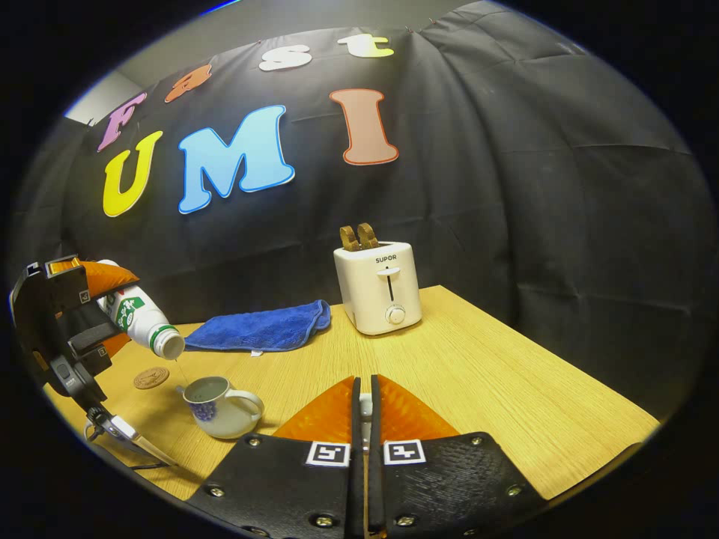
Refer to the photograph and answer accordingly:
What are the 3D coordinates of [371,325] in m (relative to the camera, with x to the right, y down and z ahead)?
(0.022, 0.110, 0.405)

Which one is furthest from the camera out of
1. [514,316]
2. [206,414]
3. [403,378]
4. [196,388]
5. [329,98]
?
[329,98]

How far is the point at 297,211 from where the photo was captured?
61.3 centimetres

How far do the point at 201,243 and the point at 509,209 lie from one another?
33.06 inches

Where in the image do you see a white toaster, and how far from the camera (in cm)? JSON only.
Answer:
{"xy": [378, 288], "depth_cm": 39.5}

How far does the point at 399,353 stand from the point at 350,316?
0.18m

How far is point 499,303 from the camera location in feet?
1.82

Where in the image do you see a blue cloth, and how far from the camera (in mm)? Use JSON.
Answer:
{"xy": [260, 328], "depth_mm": 451}

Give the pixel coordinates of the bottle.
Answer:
[140,318]

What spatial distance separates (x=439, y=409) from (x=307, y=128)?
2.518 feet

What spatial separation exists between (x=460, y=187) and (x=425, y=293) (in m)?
0.35

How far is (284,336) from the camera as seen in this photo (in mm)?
423

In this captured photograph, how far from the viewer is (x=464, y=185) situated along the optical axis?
0.59 m

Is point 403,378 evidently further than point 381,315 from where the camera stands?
No

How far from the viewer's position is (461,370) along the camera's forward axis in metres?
0.25

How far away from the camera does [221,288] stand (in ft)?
2.03

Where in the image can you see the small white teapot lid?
(365,410)

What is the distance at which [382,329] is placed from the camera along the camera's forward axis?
40.5 centimetres

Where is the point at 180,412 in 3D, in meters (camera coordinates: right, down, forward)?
(-0.246, 0.221, 0.200)

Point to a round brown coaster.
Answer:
[150, 378]

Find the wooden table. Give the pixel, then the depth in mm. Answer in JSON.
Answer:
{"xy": [477, 374], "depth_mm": 231}

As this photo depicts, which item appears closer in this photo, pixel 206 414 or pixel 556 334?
pixel 206 414

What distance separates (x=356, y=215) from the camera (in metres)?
0.64
